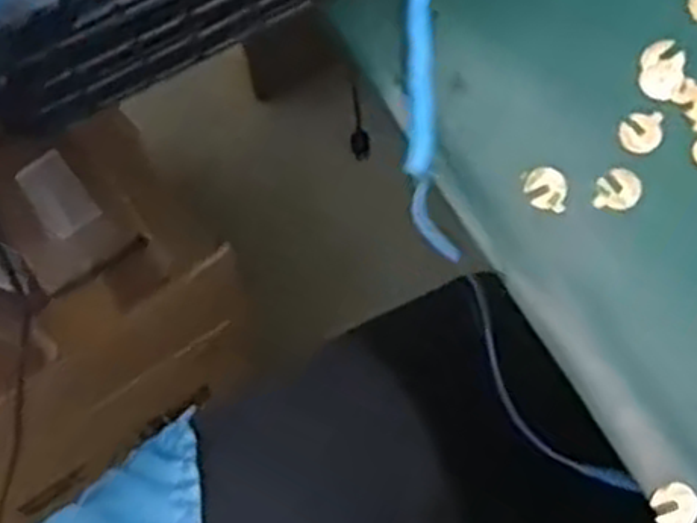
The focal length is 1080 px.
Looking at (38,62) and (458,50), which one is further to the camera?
(458,50)

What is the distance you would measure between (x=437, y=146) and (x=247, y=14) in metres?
0.106

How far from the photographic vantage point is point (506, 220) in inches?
18.13

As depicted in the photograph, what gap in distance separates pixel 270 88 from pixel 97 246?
0.308 meters

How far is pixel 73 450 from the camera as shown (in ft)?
2.882

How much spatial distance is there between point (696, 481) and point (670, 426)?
2.3cm

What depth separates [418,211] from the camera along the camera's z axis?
0.476 meters

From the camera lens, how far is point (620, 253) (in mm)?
452

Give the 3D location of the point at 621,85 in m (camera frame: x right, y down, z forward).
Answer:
(0.120, -0.077, 0.478)

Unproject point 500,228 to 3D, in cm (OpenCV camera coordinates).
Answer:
(6.5, -1.4, 46.0)

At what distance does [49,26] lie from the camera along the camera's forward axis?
42.7 centimetres

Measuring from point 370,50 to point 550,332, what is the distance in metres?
0.154

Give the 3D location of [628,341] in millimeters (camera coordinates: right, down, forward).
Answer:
(114, 33, 441)

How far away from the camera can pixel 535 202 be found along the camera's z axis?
1.518 feet

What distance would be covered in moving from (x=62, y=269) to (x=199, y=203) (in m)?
0.245

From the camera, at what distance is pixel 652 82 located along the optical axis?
1.559 feet

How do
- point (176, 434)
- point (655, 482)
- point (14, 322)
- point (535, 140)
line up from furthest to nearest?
point (14, 322), point (176, 434), point (535, 140), point (655, 482)

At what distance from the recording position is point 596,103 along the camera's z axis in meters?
0.476

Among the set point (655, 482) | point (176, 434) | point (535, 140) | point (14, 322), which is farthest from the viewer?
point (14, 322)

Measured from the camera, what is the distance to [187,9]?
18.13 inches

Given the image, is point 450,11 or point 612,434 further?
point 450,11

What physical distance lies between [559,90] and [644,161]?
49mm
